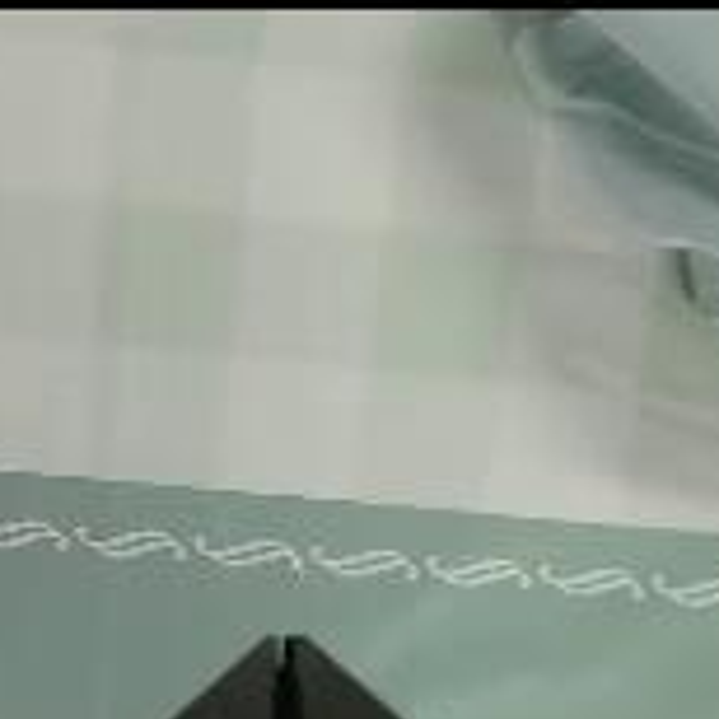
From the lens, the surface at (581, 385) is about 33.1 centimeters away.
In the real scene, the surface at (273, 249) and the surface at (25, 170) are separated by 7.4 centimeters, point to point.
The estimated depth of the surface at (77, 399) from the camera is 31.4 centimeters.
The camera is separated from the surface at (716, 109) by 32.4 centimeters.
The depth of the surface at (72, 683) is 32.7 centimeters.
